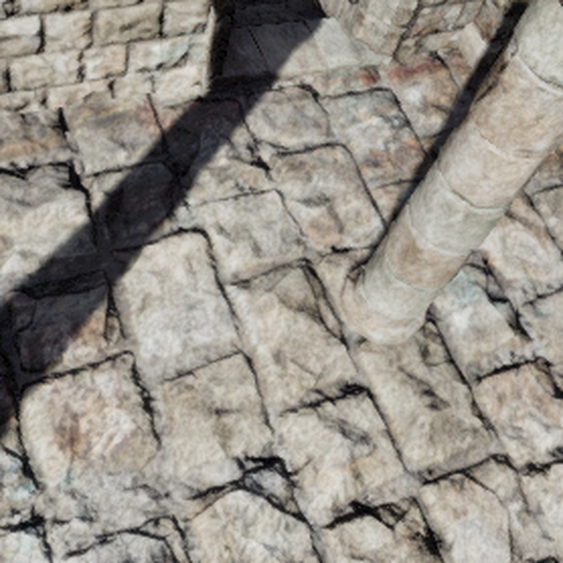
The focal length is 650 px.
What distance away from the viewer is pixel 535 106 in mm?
2999

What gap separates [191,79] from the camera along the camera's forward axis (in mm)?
6376

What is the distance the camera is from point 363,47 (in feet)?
22.6

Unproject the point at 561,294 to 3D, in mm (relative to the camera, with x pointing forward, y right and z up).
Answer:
(6029, 2693, -105)

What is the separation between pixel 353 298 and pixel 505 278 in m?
1.62

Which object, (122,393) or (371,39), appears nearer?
(122,393)

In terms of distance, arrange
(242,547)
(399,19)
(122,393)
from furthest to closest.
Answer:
(399,19) → (122,393) → (242,547)

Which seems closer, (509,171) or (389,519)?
(509,171)

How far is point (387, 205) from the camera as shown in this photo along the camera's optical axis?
241 inches

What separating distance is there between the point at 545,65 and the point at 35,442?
160 inches

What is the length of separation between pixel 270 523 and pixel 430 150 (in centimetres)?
386

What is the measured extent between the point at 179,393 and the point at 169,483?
0.63 m

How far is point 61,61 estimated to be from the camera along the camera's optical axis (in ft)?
18.5

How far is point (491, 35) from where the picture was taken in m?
6.69

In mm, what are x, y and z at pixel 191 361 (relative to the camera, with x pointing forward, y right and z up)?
(5203, -670, -585)

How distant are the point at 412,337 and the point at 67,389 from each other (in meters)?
2.74

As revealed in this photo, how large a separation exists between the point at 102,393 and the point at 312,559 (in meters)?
1.90

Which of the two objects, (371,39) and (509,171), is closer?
(509,171)

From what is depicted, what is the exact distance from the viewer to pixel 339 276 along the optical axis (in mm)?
5696

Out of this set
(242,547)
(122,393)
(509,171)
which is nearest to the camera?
(509,171)

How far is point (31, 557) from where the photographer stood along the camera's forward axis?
448cm

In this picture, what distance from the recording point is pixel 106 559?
4536 millimetres

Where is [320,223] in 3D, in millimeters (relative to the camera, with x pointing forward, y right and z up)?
(5918, 385, 556)
